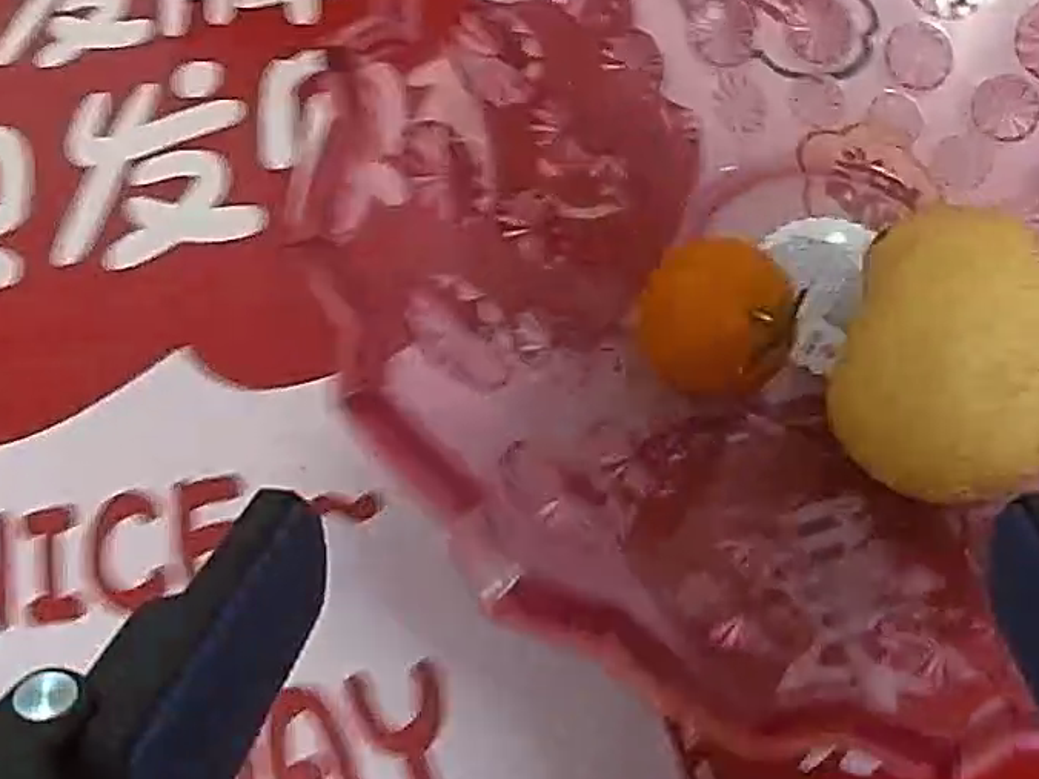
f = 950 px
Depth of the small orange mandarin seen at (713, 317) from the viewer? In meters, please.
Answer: Maybe 0.224 meters.
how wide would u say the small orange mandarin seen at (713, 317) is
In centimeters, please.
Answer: Maybe 3.9 centimeters.
